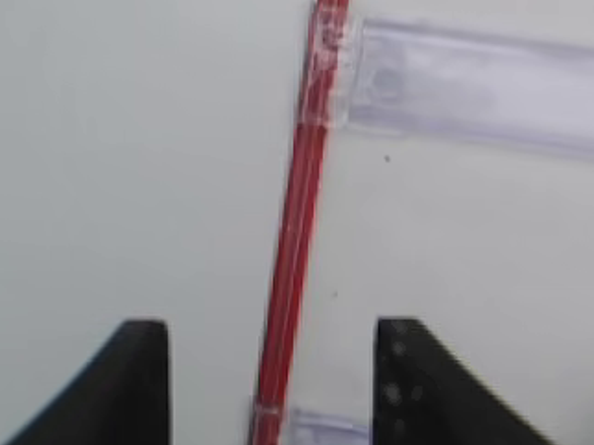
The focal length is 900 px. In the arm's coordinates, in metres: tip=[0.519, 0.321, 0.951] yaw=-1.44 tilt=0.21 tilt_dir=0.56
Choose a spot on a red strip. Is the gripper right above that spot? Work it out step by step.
Red strip: pixel (303, 237)
Spot straight below the gripper: (311, 159)
Gap right in the image ≈ -0.004 m
Gap up in the image ≈ -0.027 m
Image right, in the arm's axes = (cos(yaw), sin(yaw)) = (cos(-1.44), sin(-1.44)) = (0.130, -0.991)
Image up, in the arm's axes = (-sin(yaw), cos(yaw)) = (0.991, 0.130)
Move = gap right * image right + gap up * image up = -0.004 * (0.130, -0.991) + (-0.027) * (0.991, 0.130) = (-0.027, 0.000) m
New position = tip + move = (0.519, 0.321) + (-0.027, 0.000) = (0.492, 0.321) m
Length of the move = sqrt((-0.027)^2 + 0.000^2) = 0.027 m
Lined up (within 0.02 m)? 0.027 >= 0.02, so no
